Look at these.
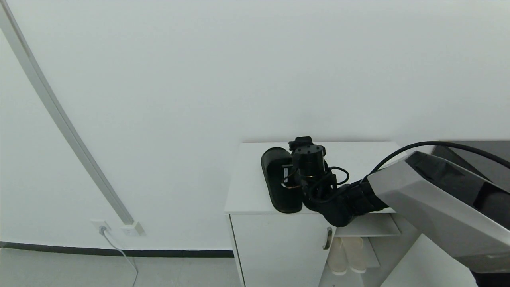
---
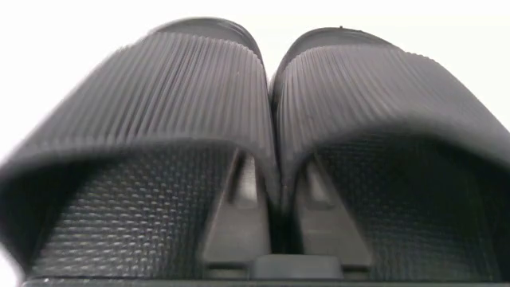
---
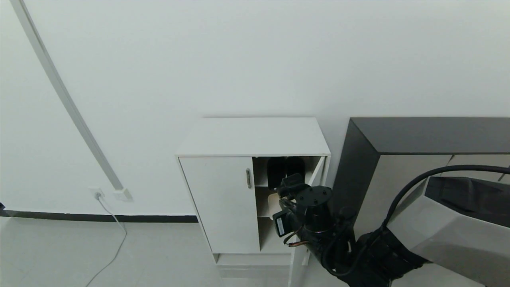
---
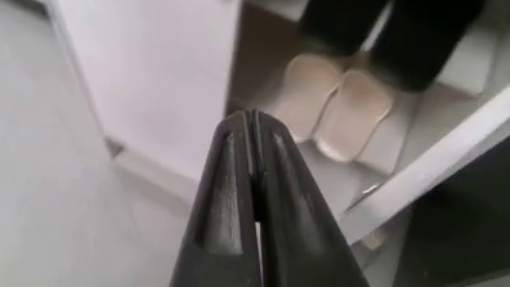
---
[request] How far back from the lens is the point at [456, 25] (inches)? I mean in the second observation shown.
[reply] 8.4 in
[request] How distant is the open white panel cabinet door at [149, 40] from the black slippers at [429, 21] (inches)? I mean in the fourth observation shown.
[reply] 13.8 in
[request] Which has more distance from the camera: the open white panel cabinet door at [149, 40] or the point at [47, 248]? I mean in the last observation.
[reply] The point at [47, 248]
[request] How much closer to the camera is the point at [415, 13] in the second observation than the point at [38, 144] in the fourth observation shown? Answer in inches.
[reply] 33.4 in
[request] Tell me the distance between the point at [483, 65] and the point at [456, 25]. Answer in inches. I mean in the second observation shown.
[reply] 1.8 in
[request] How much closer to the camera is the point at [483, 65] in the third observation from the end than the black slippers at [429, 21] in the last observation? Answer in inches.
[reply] 13.1 in
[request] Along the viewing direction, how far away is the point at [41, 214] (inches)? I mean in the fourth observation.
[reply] 39.4 in
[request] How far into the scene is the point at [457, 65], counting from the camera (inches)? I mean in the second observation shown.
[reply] 7.6 in
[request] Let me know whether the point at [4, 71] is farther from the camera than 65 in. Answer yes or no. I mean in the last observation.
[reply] No
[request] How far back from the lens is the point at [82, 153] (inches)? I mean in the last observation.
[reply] 42.2 in
